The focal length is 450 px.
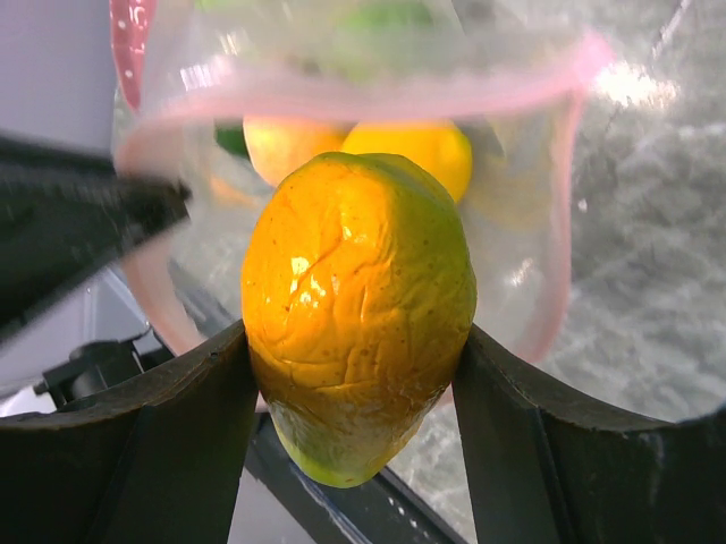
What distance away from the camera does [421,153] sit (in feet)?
0.71

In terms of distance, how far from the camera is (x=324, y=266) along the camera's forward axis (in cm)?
9.4

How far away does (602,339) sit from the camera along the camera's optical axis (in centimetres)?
25.0

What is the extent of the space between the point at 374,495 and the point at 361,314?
34.1 cm

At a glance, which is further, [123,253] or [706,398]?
[706,398]

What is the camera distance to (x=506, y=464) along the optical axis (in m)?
0.08

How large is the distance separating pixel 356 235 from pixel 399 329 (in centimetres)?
2.2

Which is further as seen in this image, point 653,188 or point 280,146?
point 280,146

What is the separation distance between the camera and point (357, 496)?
39.4 centimetres

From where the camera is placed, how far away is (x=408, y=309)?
9.7 centimetres

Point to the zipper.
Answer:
(374,85)

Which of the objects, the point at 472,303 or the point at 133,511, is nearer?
the point at 133,511

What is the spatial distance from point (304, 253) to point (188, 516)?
0.06 metres

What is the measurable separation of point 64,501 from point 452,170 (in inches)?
7.88

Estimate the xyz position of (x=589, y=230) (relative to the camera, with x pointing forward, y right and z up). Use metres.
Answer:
(0.244, 0.120, 0.021)

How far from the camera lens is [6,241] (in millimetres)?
113

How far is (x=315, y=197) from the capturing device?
0.318 feet

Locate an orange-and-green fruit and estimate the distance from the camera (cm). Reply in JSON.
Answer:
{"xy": [357, 307], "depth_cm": 9.4}

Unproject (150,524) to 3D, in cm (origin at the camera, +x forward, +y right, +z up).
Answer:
(7.6, -3.8, -4.4)
